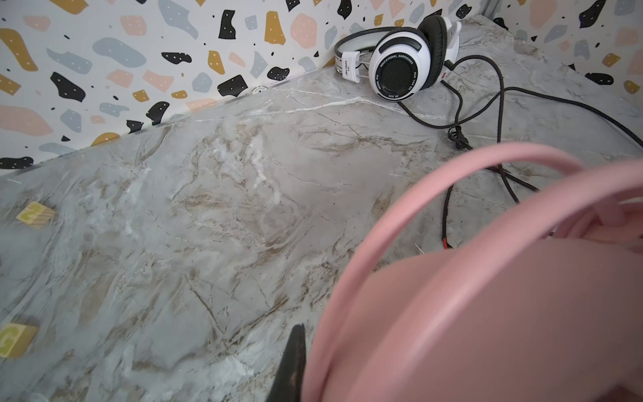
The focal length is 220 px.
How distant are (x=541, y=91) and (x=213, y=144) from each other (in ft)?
2.001

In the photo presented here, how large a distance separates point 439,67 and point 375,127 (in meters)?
0.135

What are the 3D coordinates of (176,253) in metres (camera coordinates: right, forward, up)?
(-0.192, 0.307, -0.053)

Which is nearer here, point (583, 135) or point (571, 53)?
point (583, 135)

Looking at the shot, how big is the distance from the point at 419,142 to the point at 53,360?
0.556 meters

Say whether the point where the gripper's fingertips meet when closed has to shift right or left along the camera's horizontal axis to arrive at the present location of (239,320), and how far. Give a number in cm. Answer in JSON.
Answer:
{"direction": "left", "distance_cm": 9.1}

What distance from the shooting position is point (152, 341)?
0.260 metres

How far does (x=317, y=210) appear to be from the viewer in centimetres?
32.8

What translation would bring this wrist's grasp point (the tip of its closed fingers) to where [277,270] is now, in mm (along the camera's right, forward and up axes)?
(-50, 197, -21)

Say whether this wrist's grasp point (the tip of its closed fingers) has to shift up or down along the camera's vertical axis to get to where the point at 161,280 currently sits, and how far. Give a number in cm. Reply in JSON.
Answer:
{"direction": "down", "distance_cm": 3.2}

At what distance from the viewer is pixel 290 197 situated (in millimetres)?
340

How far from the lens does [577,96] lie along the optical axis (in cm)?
41.3

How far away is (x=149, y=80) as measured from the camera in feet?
1.299

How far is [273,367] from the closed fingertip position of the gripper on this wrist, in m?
0.190

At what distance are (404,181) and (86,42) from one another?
0.507 m

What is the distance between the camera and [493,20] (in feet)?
1.942

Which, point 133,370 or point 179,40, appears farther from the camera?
point 179,40

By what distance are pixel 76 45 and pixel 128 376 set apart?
1.398 feet

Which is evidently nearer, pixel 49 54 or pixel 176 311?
pixel 176 311

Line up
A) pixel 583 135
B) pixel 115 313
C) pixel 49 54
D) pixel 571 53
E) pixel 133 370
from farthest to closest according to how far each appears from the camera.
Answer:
pixel 571 53 → pixel 583 135 → pixel 49 54 → pixel 115 313 → pixel 133 370

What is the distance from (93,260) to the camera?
1.010 ft

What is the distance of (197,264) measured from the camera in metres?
0.299

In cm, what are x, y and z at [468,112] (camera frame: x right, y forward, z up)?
(27.3, 40.7, 16.7)

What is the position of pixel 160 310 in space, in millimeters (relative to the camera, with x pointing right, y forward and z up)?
(-191, 276, -112)

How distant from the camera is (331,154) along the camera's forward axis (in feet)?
1.230

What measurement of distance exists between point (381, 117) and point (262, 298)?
13.57 inches

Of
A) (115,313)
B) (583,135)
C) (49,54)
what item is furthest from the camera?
(583,135)
